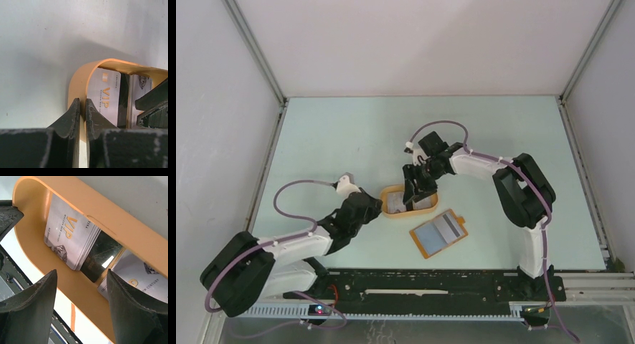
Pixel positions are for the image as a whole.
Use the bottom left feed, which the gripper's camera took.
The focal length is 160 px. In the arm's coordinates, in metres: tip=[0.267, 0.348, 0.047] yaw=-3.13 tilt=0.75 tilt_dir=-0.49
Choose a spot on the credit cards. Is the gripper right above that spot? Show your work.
Credit cards: at (73, 240)
Spot straight below the gripper: (94, 263)
Gap right in the image ≈ -0.025 m
Gap up in the image ≈ 0.020 m
Image right, in the arm's axes = (cos(yaw), sin(yaw)) = (cos(-3.13), sin(-3.13)) = (-1.000, -0.012)
Image up, in the arm's axes = (-sin(yaw), cos(yaw)) = (0.012, -1.000)
Move = gap right * image right + gap up * image up = -0.025 * (-1.000, -0.012) + 0.020 * (0.012, -1.000) = (0.025, -0.020) m
Goal = tip + move = (0.267, 0.348) + (0.025, -0.020) = (0.292, 0.328) m
Distance to move = sqrt(0.025^2 + (-0.020)^2) = 0.032 m
Lined up (within 0.02 m)? 0.032 >= 0.02, so no
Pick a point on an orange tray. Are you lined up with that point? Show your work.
Orange tray: at (154, 252)
Spot straight below the gripper: (94, 263)
Gap right in the image ≈ 0.056 m
Gap up in the image ≈ 0.043 m
Image right, in the arm's axes = (cos(yaw), sin(yaw)) = (cos(-3.13), sin(-3.13)) = (-1.000, -0.012)
Image up, in the arm's axes = (-sin(yaw), cos(yaw)) = (0.012, -1.000)
Move = gap right * image right + gap up * image up = 0.056 * (-1.000, -0.012) + 0.043 * (0.012, -1.000) = (-0.055, -0.044) m
Goal = tip + move = (0.267, 0.348) + (-0.055, -0.044) = (0.212, 0.304) m
Distance to move = sqrt((-0.055)^2 + (-0.044)^2) = 0.070 m
Lined up (within 0.02 m)? 0.070 >= 0.02, so no
